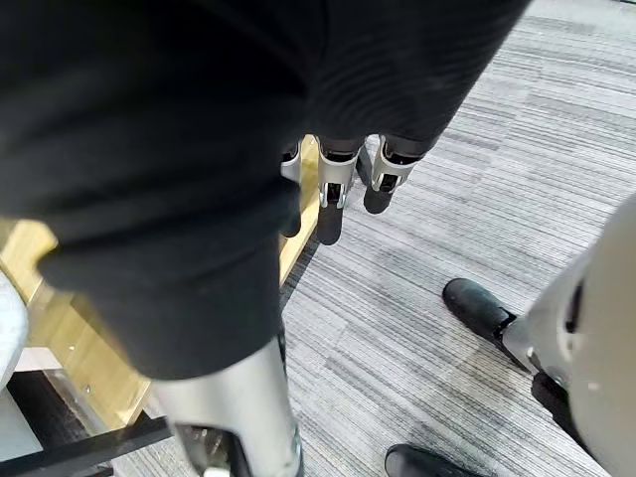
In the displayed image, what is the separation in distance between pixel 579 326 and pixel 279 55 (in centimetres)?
22.7

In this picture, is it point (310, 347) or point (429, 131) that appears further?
point (310, 347)

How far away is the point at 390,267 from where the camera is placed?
1.958ft

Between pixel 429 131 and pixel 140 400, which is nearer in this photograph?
pixel 429 131

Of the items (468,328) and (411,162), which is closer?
(411,162)

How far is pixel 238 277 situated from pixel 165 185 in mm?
22

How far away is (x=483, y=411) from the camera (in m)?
0.490

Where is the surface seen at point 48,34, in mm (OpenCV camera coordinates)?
(-31, -26, 35)

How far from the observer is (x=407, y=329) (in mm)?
559

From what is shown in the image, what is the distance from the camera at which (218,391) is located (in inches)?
2.55

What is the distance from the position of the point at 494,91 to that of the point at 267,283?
0.727 meters

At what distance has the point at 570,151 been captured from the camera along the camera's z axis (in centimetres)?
52.6

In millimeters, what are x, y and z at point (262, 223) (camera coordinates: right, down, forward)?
(-9, -5, 59)

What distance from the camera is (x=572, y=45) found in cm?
56.2

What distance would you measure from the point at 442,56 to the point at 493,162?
2.000 feet

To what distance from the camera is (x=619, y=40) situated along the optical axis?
1.746ft

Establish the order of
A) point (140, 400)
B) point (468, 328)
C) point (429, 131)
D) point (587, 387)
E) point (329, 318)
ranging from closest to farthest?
1. point (429, 131)
2. point (587, 387)
3. point (140, 400)
4. point (468, 328)
5. point (329, 318)

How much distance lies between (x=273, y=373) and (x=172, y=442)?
31.44 inches

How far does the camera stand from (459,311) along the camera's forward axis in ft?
1.701

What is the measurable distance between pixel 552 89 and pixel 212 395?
0.761 meters

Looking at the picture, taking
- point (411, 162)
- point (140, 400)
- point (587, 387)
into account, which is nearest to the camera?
point (411, 162)

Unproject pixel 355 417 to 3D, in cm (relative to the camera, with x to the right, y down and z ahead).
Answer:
(8.3, 31.2, 55.9)

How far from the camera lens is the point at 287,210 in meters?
0.064
